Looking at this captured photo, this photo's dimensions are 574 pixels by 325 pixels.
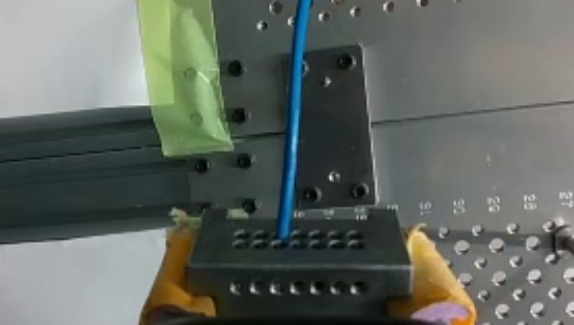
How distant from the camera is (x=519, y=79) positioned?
36.6cm

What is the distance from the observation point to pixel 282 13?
0.393 meters

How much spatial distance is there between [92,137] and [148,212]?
2.56 inches

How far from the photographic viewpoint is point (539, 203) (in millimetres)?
368

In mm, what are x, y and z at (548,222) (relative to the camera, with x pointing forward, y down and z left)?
(372, 36, -155)

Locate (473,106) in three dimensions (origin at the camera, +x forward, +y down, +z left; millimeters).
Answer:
(372, -33, -111)

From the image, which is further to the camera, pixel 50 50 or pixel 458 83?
pixel 50 50

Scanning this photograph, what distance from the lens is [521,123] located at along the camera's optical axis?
36.7 cm

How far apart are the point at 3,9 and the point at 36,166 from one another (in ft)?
0.367

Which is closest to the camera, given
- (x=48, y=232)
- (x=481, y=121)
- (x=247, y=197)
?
(x=481, y=121)

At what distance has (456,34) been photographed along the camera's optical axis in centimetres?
37.2

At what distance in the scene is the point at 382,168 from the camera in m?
0.387

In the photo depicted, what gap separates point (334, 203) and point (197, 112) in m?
0.106

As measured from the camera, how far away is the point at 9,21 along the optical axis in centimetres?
43.8

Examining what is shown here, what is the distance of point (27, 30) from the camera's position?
434 millimetres

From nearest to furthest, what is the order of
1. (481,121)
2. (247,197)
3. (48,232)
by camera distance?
(481,121), (247,197), (48,232)

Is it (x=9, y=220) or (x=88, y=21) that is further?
(x=9, y=220)

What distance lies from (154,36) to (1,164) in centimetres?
15.3

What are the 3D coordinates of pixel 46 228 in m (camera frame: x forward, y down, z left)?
(0.449, 0.048, 0.173)

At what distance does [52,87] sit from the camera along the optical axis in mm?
429

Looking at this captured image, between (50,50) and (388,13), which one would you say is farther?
(50,50)

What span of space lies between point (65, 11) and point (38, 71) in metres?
0.045

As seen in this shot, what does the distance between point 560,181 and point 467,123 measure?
2.47 inches
